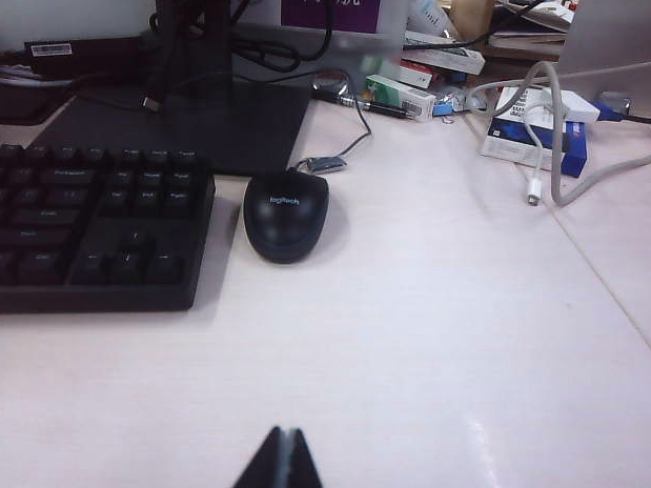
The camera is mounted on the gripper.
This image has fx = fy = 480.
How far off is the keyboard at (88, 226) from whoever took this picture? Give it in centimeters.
Roughly 30.2 centimeters from the viewpoint.
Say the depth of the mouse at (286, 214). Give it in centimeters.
Estimated at 32.7 centimeters.
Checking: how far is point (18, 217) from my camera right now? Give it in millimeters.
The depth is 295 millimeters.
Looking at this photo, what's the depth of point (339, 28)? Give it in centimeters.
Depth: 56.2 centimeters.
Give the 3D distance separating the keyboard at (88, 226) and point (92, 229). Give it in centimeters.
It's about 0.4 centimeters.
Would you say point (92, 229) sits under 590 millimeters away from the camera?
Yes
